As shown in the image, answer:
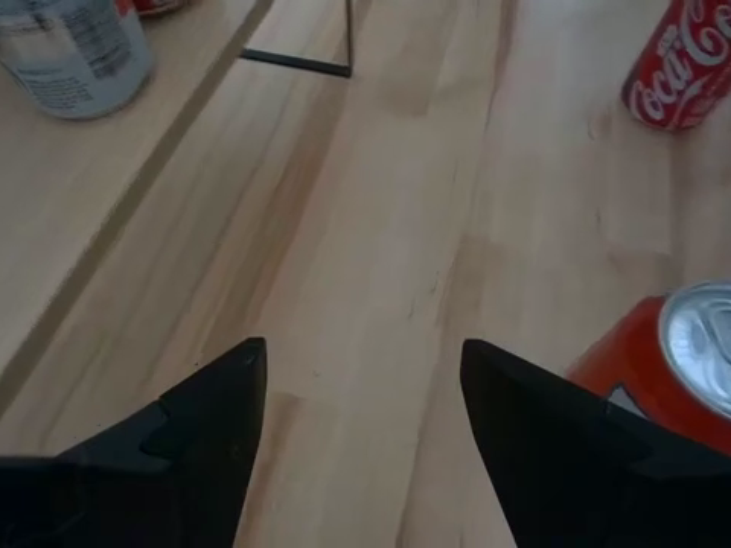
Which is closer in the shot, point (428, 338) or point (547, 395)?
point (547, 395)

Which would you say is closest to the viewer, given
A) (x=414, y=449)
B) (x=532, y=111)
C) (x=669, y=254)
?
(x=414, y=449)

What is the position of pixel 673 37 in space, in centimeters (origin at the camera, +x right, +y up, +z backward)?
(21.0, 16.2, -35.5)

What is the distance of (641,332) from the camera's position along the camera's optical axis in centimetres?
19.0

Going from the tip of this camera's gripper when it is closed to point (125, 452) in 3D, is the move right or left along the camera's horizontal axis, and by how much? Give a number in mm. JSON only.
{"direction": "left", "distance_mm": 29}

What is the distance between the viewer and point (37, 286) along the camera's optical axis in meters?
0.157

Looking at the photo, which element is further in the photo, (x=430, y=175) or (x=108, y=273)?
(x=430, y=175)

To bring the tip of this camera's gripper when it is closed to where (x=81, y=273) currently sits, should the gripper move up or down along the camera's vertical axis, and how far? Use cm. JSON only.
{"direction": "up", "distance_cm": 2.0}

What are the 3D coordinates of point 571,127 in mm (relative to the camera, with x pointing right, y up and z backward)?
(159, 114, -398)

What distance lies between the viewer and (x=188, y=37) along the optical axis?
0.730ft

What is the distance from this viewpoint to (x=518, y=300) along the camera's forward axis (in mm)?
322

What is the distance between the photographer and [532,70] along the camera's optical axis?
430mm

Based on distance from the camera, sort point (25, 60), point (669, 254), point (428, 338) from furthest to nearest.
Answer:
point (669, 254)
point (428, 338)
point (25, 60)

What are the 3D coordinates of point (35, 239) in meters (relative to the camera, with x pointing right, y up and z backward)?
(-0.119, 0.012, -0.167)

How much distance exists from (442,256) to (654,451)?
27.7 centimetres

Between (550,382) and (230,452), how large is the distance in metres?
0.054

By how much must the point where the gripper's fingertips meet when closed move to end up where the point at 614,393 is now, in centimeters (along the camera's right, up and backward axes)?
(9.7, -2.7, -9.2)

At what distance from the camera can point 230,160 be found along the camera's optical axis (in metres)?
0.379

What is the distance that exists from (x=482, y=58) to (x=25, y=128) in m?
0.367

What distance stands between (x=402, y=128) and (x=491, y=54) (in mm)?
119

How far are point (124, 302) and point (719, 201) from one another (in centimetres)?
41.5

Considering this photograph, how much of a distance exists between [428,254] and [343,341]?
0.085m

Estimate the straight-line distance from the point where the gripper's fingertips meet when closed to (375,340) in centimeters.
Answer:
19.9

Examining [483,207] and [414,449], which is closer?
[414,449]

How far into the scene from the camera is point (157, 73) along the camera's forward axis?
210mm

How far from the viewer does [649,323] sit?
0.617 feet

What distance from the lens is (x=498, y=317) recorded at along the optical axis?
31.7 cm
